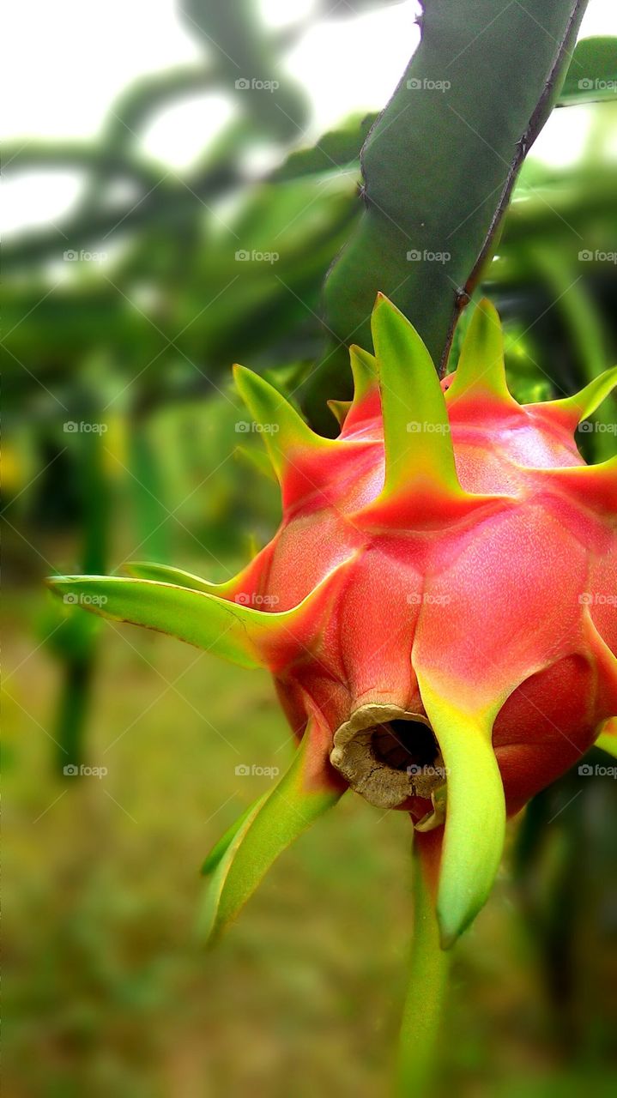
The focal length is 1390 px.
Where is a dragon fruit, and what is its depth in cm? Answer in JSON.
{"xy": [413, 607], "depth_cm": 31.0}
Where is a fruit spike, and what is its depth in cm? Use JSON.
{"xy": [204, 612], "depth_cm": 30.6}
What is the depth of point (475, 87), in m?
0.366
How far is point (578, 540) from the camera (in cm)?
31.7
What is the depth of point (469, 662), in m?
0.300
